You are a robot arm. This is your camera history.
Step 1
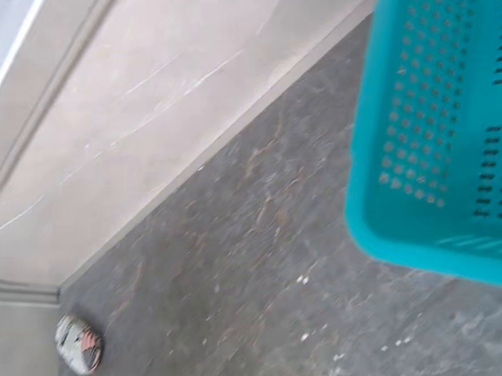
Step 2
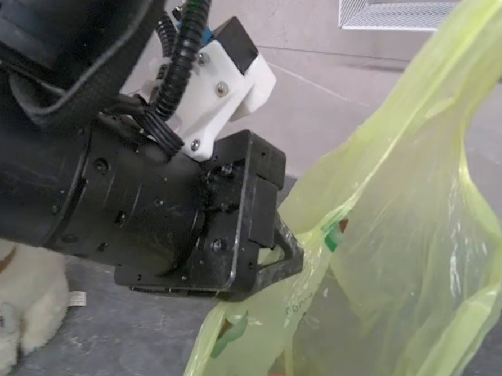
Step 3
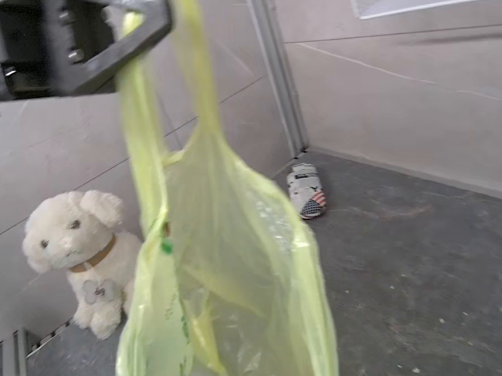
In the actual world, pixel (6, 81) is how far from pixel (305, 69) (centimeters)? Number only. 70.6
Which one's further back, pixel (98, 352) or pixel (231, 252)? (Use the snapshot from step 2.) pixel (98, 352)
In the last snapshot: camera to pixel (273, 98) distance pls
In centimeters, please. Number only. 91.4
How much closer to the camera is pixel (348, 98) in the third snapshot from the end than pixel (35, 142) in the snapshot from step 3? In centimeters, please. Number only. 25.1
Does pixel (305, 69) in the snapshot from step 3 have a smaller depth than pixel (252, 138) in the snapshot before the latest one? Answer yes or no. no
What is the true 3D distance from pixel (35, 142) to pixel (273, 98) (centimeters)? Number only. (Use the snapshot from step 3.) 51.8
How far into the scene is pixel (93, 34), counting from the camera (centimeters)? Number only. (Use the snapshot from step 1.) 38.9
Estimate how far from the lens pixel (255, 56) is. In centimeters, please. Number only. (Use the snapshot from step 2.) 21.9
